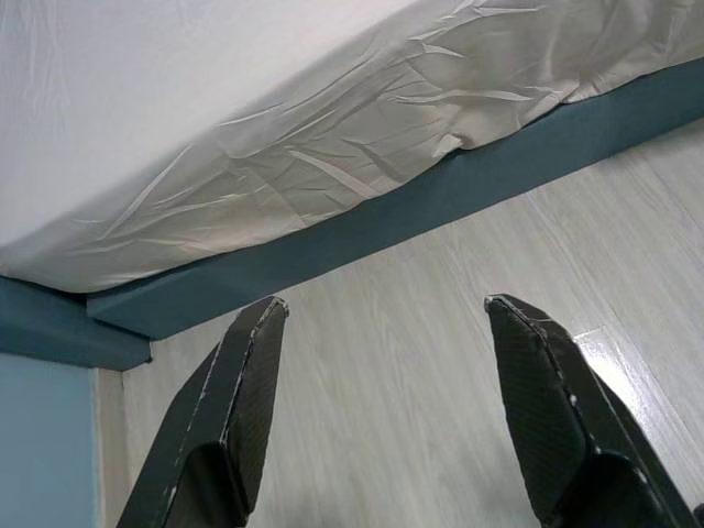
Please compare the spot at pixel (107,372) and the spot at pixel (342,106) and say which is nearer to the camera.
a: the spot at pixel (342,106) b: the spot at pixel (107,372)
a

camera to the spot at pixel (447,322) distance pls
a: 3.38 metres b: 7.04 metres c: 0.78 metres d: 1.63 metres
c

How far is the spot at pixel (644,146) from where the picture was taken?
a: 0.51 metres b: 0.80 metres c: 0.32 metres
b

What is the Euclidean distance between the spot at pixel (342,106) and the spot at pixel (644,146)?
a: 0.91 metres b: 0.59 metres
b

How far are the spot at pixel (546,268) and the spot at pixel (469,360) from each other?
a: 0.43 metres b: 0.20 metres
b

At what distance from the camera does the spot at pixel (546,268) appear?
a: 0.77 metres b: 0.40 metres c: 2.84 metres d: 1.47 metres
a

